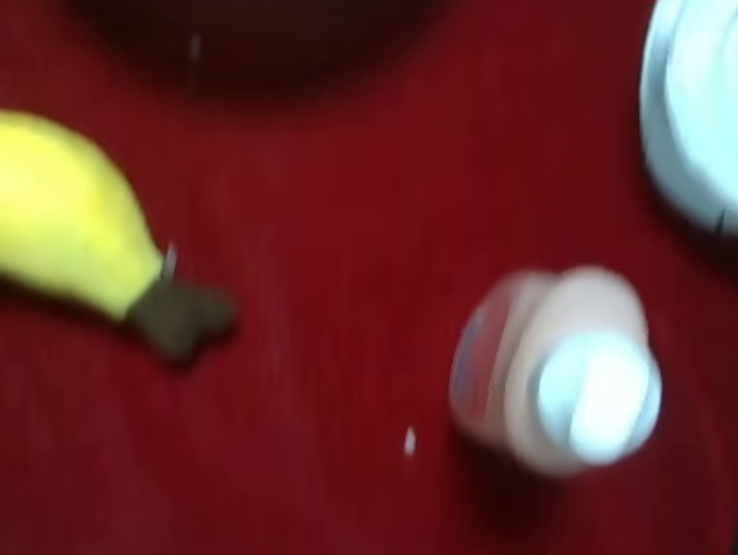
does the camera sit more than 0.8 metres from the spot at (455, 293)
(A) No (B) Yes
(A)

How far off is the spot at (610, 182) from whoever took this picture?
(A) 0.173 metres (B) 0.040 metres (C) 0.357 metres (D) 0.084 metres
(C)

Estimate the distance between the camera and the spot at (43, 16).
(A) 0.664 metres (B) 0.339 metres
(B)

